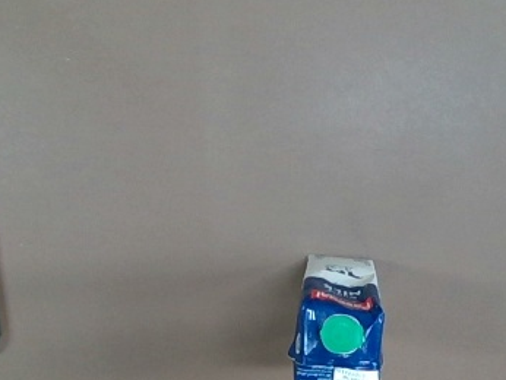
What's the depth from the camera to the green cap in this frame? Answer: 45.7 centimetres
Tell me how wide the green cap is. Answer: 3.4 centimetres
